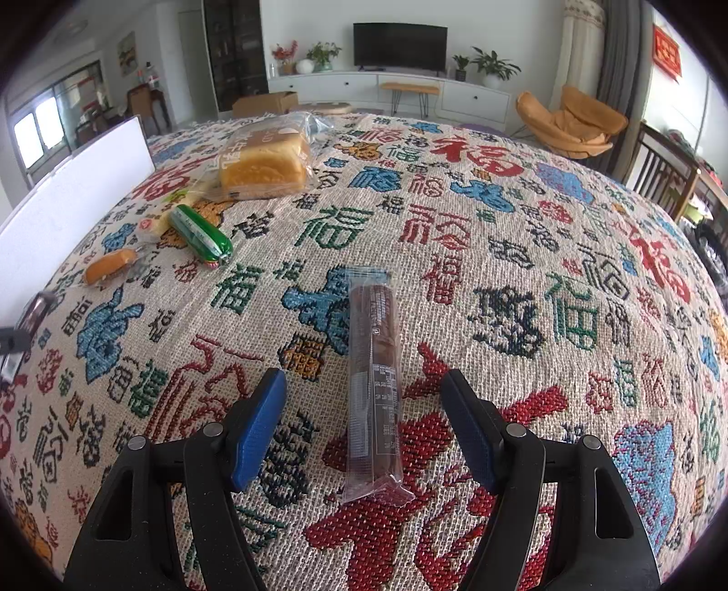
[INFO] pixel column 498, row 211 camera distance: 20.5 cm
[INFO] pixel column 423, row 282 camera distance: 15.7 cm
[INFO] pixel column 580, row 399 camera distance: 10.7 cm
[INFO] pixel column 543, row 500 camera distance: 8.0 cm
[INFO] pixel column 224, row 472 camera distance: 5.7 cm
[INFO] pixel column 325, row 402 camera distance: 11.6 cm
